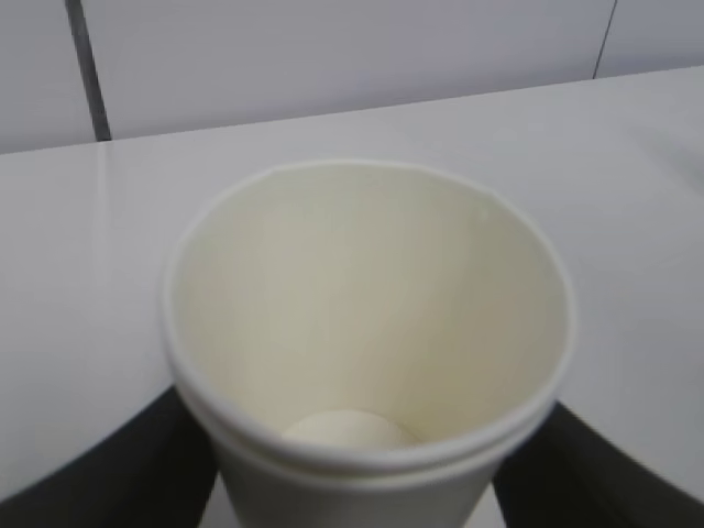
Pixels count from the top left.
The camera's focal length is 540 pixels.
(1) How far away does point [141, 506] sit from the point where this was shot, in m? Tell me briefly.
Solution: The distance from the camera to point [141, 506] is 0.077 m.
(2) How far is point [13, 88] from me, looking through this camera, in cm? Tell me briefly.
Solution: Along the camera's viewing axis, point [13, 88] is 29.1 cm out.
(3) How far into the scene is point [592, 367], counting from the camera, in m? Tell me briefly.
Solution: From the viewpoint of this photo, point [592, 367] is 0.185 m away.
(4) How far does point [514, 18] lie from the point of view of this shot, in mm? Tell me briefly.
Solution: Point [514, 18] appears at a camera distance of 406 mm.
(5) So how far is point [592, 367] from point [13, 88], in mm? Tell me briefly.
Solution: A string stretched from point [592, 367] to point [13, 88] would measure 309 mm.
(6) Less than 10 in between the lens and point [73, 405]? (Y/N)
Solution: Y
